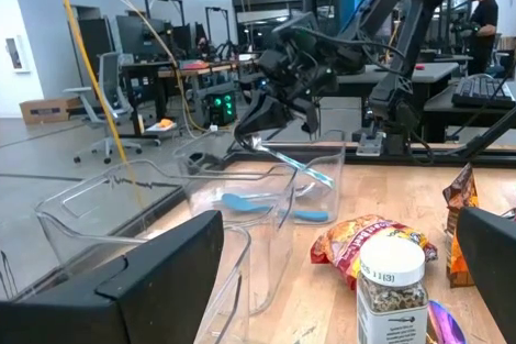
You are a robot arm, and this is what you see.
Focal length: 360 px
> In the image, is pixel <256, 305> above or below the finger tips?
below
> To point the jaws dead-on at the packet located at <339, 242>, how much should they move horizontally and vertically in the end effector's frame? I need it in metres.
right 0.03 m; down 0.18 m
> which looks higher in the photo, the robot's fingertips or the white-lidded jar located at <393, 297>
the robot's fingertips
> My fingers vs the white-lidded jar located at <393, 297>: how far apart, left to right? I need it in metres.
right 0.05 m
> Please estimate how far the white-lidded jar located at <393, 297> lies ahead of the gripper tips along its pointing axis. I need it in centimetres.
about 10 cm
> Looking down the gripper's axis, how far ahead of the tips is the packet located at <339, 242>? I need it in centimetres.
about 26 cm
